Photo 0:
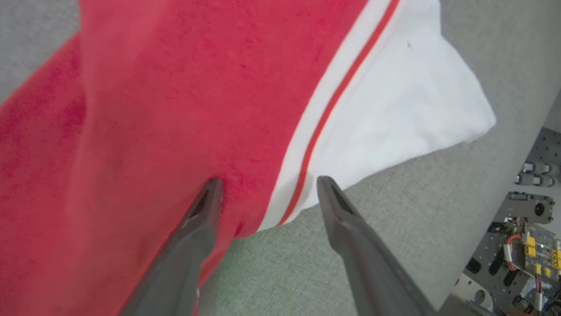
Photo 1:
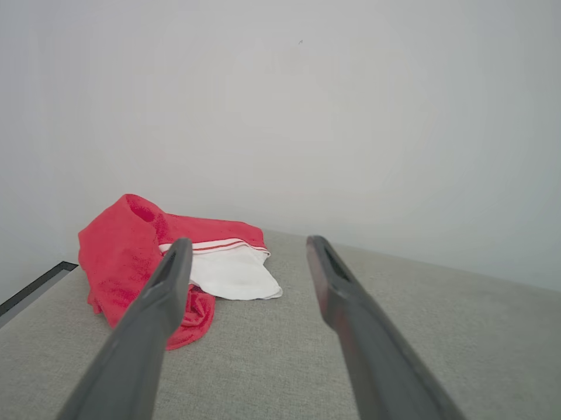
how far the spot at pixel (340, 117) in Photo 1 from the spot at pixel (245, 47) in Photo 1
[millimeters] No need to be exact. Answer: Best guess: 238 mm.
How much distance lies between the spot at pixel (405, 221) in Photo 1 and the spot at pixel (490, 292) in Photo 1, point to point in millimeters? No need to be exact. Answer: Somewhere around 254 mm.
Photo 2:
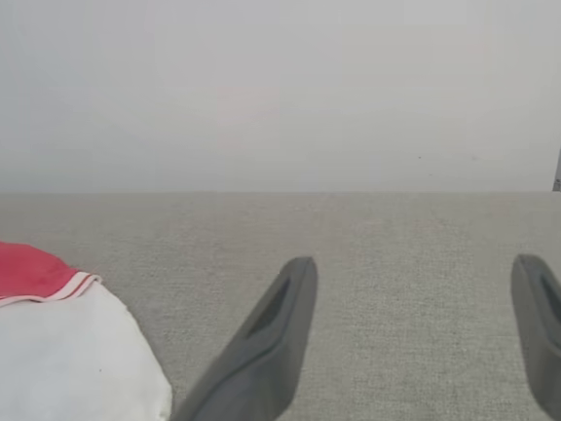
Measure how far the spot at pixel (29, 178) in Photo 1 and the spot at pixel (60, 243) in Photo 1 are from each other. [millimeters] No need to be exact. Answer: About 248 mm apart.
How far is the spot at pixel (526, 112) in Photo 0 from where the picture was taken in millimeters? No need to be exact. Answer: Roughly 201 mm from the viewpoint.
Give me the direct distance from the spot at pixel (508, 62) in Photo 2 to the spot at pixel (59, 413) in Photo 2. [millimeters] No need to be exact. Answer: Roughly 471 mm in a straight line.
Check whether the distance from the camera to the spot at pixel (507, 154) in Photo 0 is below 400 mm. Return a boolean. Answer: true
